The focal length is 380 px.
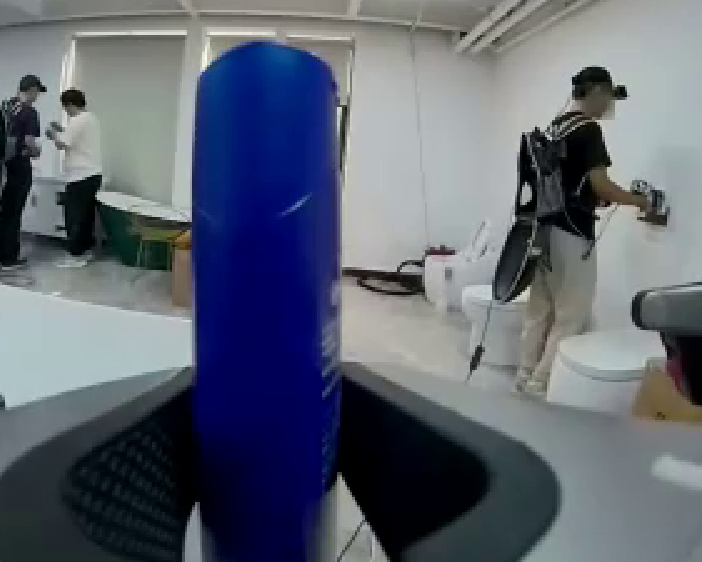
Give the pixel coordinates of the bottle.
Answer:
[266,353]

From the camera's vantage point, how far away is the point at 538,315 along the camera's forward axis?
2.10 meters

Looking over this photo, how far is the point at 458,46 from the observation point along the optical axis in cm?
359.8

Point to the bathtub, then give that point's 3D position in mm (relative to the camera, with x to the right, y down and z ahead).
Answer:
[46,325], at (-1129, 232, 1174)

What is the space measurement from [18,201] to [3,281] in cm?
71.8

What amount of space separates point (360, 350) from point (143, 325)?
1593mm

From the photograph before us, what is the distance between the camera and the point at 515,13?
2.75m

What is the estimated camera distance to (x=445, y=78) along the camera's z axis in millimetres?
3795

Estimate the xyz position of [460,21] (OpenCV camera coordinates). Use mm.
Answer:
(1283, -2646, 3384)

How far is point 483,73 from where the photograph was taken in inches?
149.82

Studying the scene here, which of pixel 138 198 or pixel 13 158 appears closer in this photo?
pixel 13 158

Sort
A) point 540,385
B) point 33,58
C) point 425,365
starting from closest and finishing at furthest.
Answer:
point 540,385
point 425,365
point 33,58

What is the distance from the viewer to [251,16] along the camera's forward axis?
11.002 ft

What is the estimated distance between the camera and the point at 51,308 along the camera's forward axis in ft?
3.85

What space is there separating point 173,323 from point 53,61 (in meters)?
4.31

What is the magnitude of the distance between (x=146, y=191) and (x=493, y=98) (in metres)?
4.13

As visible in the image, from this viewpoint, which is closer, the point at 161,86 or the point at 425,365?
the point at 425,365

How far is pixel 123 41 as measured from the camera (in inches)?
128.03

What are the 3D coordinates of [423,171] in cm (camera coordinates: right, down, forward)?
(82.0, -117.5, 405.0)
